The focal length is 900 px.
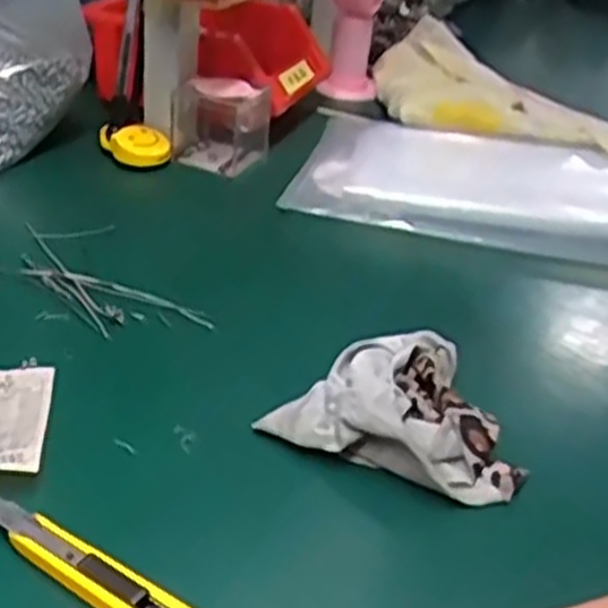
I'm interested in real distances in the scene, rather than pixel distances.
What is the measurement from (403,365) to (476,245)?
0.169 meters

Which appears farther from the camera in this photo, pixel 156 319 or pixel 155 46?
pixel 155 46

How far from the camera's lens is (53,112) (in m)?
0.655

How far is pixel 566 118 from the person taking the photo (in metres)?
0.763

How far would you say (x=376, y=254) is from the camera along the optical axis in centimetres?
58.8

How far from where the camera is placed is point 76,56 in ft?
2.120

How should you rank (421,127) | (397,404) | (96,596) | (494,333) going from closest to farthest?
(96,596), (397,404), (494,333), (421,127)

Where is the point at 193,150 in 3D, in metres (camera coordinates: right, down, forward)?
(-0.085, -0.117, 0.681)

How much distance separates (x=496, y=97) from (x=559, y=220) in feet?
0.753

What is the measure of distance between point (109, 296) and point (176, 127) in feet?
0.688

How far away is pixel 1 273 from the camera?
51.0 cm

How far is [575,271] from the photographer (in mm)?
575

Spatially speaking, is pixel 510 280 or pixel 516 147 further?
pixel 516 147

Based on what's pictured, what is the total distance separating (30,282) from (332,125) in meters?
0.345

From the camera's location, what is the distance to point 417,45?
2.887ft

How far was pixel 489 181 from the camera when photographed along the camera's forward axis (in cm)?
67.1

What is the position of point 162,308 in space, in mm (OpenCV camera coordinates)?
(-79, 3, 495)

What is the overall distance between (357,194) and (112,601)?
0.375 metres

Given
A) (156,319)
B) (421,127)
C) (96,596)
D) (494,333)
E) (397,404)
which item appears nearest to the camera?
(96,596)

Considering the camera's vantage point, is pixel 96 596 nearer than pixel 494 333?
Yes

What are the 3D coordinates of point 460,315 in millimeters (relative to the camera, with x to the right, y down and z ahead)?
(97, 7, 566)

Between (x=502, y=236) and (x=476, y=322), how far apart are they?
0.064 m

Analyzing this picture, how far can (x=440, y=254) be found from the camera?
575 mm
